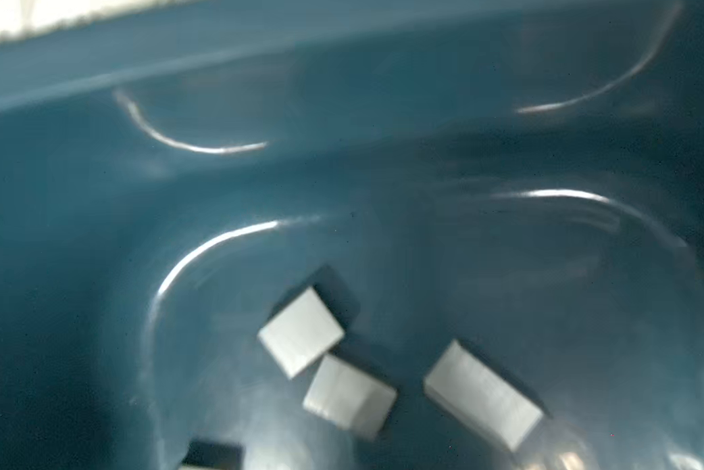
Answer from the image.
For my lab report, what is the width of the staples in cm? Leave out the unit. 1.7
